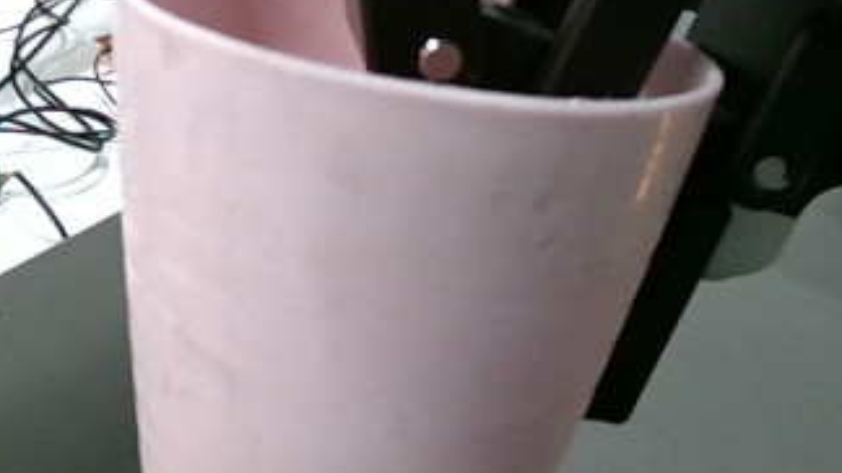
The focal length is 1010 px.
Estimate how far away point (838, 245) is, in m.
0.89
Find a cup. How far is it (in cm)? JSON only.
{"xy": [383, 271], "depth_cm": 12.7}
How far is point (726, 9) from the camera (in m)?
0.16
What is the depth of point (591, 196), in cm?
12.7
